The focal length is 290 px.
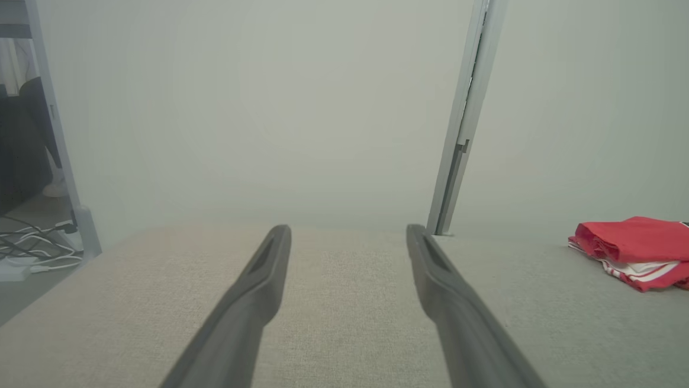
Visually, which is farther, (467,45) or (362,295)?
(467,45)

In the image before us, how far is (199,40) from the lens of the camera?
65.2 cm

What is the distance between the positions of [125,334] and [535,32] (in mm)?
907

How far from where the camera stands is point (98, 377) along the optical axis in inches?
8.48

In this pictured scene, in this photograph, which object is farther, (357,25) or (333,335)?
(357,25)

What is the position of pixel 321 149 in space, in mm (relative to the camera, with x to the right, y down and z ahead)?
(-56, -111, 733)

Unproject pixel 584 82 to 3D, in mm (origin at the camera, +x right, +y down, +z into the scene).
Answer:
(588, -276, 683)

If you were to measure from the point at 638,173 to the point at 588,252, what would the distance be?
19.42 inches

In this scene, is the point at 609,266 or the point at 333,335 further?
the point at 609,266

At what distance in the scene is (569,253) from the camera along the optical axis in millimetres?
480

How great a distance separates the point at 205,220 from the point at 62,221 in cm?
93.2

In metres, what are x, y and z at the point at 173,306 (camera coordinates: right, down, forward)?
(-0.175, 0.115, 0.293)

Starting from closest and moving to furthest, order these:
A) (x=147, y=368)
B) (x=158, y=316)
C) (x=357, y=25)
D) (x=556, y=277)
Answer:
(x=147, y=368)
(x=158, y=316)
(x=556, y=277)
(x=357, y=25)

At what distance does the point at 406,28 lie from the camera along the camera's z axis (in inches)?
25.80

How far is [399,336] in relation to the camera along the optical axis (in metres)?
0.270

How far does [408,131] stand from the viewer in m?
0.724

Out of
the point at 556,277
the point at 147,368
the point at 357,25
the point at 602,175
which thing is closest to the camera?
the point at 147,368

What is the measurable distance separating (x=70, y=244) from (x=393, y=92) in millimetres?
1322

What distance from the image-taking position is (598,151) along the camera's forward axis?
0.733m

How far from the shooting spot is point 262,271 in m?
0.080

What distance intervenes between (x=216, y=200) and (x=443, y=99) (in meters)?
0.626

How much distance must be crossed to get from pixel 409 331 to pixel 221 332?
25.6cm

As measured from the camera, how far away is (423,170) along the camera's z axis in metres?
0.755
